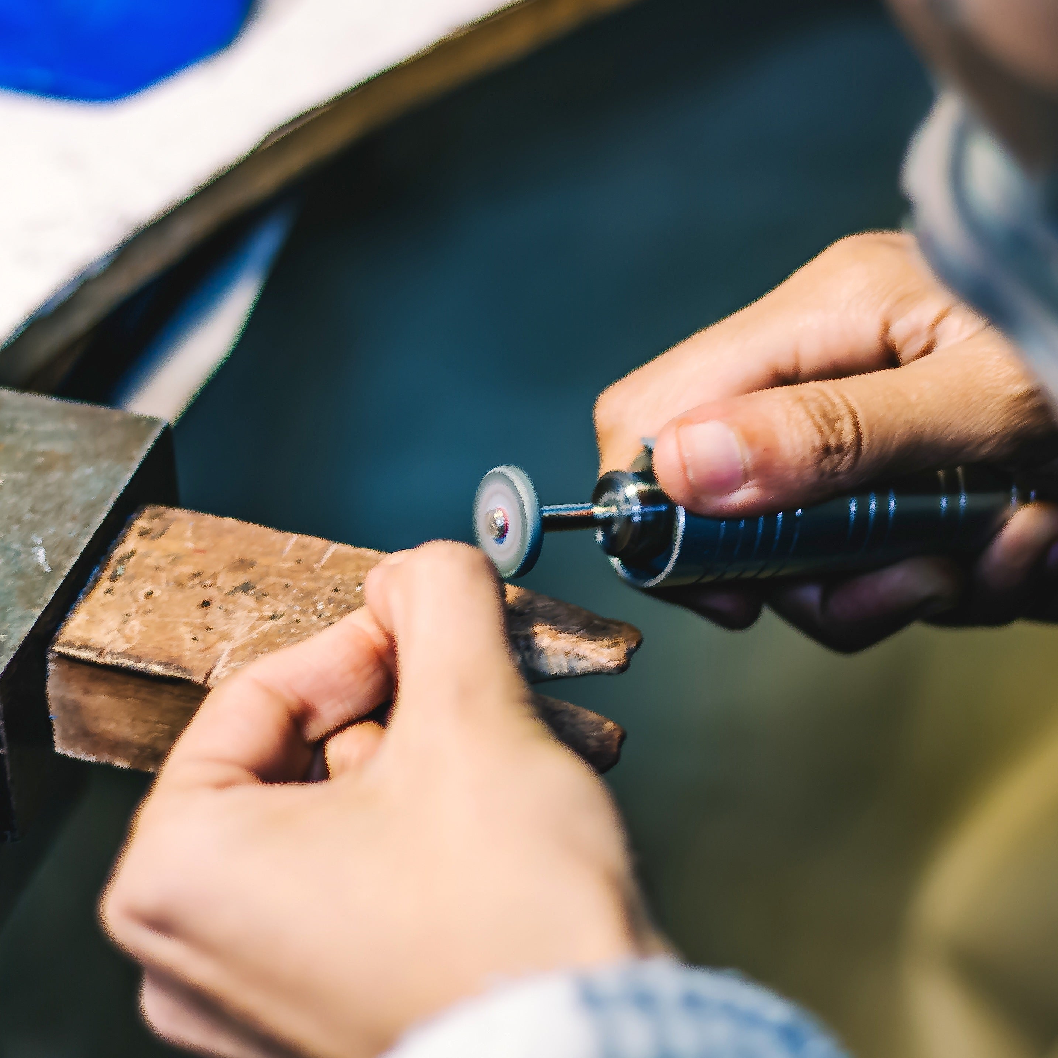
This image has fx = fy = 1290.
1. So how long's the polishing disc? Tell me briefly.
Roughly 22mm at its longest.
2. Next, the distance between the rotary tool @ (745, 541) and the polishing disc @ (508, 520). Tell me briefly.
Roughly 51mm in a straight line.
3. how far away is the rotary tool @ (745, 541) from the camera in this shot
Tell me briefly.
Close to 267mm.
